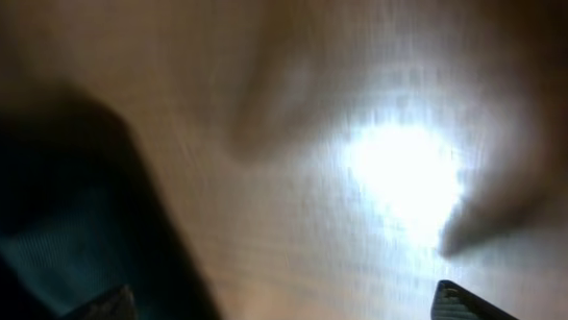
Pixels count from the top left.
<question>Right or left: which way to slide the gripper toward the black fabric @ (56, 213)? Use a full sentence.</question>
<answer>Aligning the TCP with the black fabric @ (56, 213) requires a shift to the left.</answer>
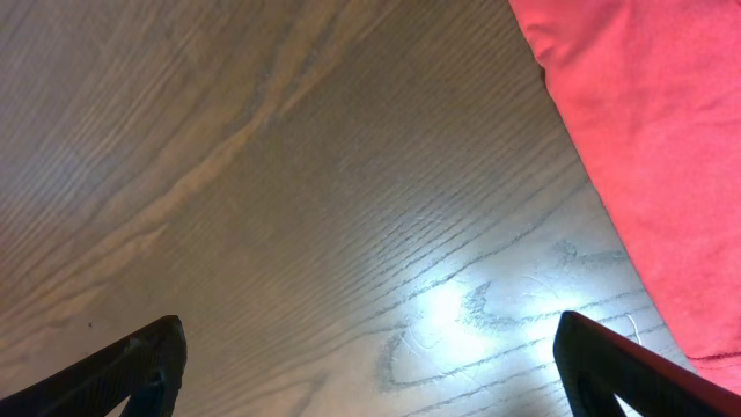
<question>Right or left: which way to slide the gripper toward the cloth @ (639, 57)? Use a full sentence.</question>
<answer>Aligning the TCP with the cloth @ (639, 57) requires a shift to the right.</answer>
